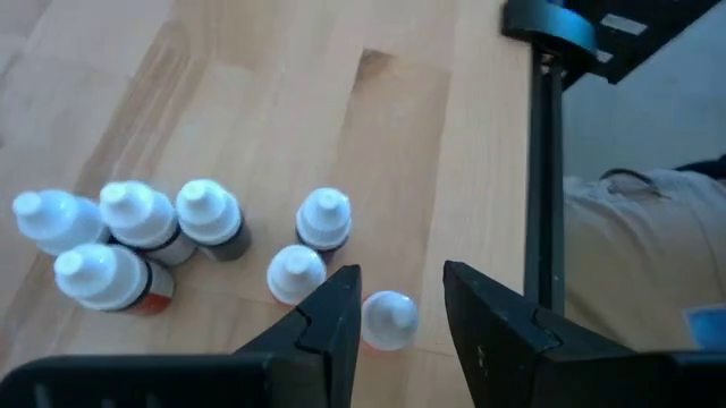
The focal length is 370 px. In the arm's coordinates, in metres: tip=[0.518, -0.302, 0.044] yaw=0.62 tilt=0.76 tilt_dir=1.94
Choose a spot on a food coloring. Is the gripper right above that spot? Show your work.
Food coloring: pixel (149, 231)
Where the gripper would land: (369, 293)
Offset right in the image ~ -0.072 m
Offset up in the image ~ 0.011 m
Image right, in the arm's axes = (cos(yaw), sin(yaw)) = (cos(0.62), sin(0.62)) = (0.814, 0.581)
Image up, in the arm's axes = (-sin(yaw), cos(yaw)) = (-0.581, 0.814)
Move = offset right * image right + offset up * image up = -0.072 * (0.814, 0.581) + 0.011 * (-0.581, 0.814) = (-0.065, -0.033) m
New position = tip + move = (0.518, -0.302) + (-0.065, -0.033) = (0.453, -0.335) m
Length of the move = sqrt((-0.065)**2 + (-0.033)**2) = 0.073 m
Lined up (within 0.02 m)? 0.073 >= 0.02, so no
